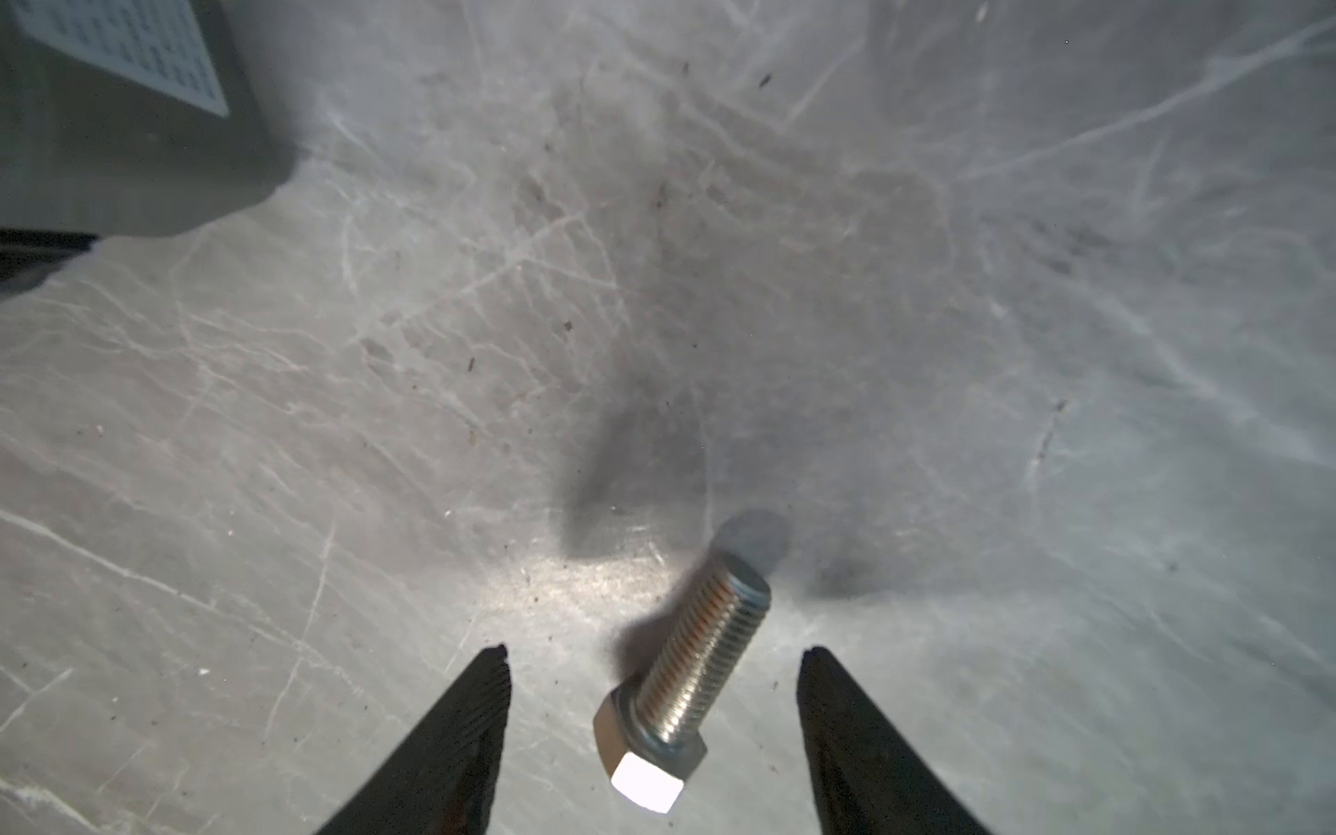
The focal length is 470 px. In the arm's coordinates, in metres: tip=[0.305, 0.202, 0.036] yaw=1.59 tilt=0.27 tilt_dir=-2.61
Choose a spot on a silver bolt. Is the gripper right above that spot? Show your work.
Silver bolt: pixel (694, 666)
Where the gripper would land: (660, 599)
Offset right in the picture: about 0.009 m
Offset up in the picture: about -0.005 m
Picture right, in the arm's axes = (cos(yaw), sin(yaw)) = (cos(1.59), sin(1.59)) = (-0.019, 1.000)
Picture up, in the arm's axes = (-sin(yaw), cos(yaw)) = (-1.000, -0.019)
Move = offset right * picture right + offset up * picture up = 0.009 * (-0.019, 1.000) + (-0.005) * (-1.000, -0.019) = (0.005, 0.009) m
New position = tip + move = (0.305, 0.202) + (0.005, 0.009) = (0.310, 0.211) m
Length of the move = sqrt(0.005^2 + 0.009^2) = 0.010 m
Lined up (within 0.02 m)? 0.010 < 0.02, so yes
